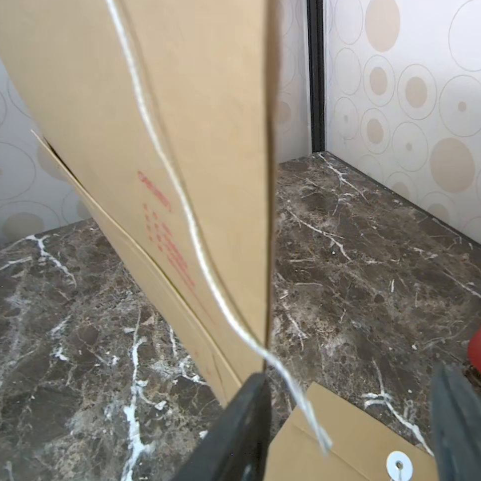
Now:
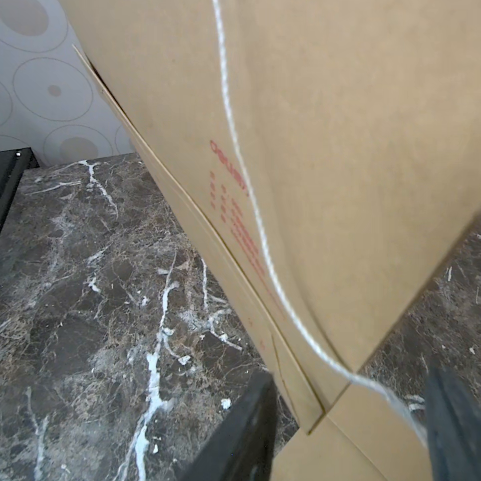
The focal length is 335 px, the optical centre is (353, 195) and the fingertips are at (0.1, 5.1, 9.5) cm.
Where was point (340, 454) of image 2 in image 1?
[310, 455]
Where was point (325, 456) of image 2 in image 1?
[295, 459]
